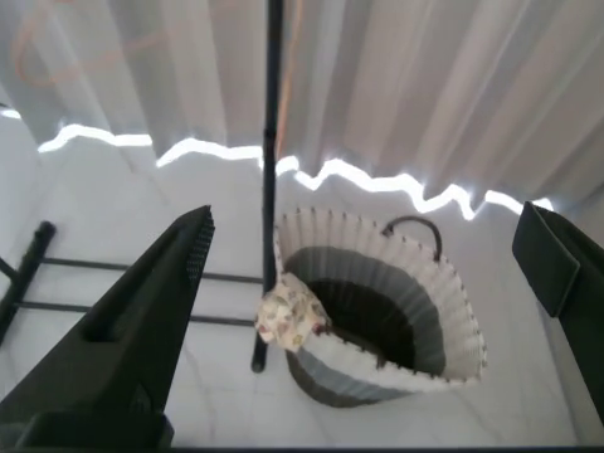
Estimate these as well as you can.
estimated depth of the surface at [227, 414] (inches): 43.9
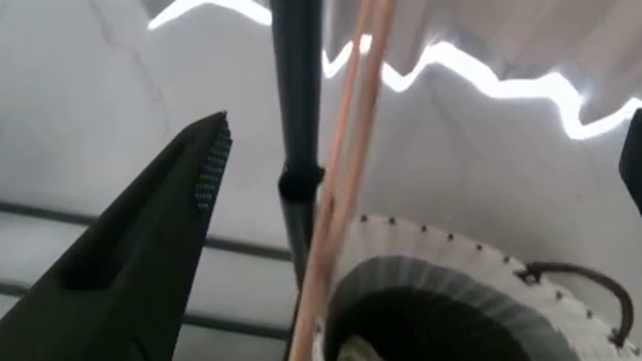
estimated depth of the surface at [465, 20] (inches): 41.5
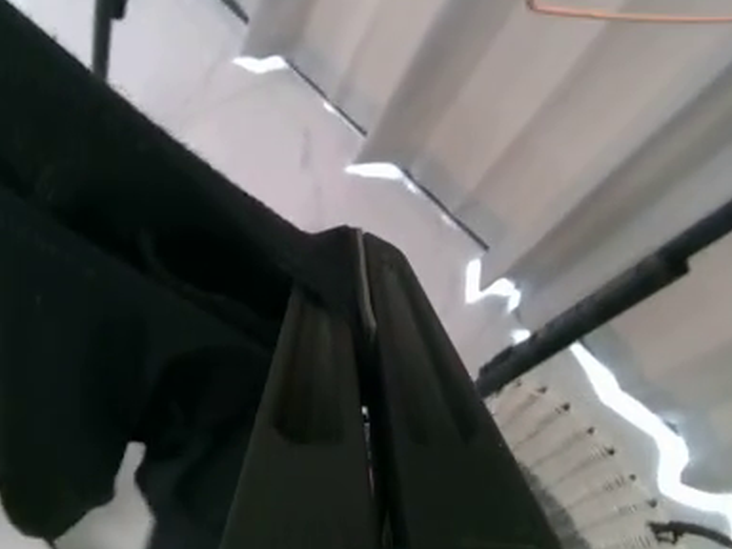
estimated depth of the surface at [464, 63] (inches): 49.4
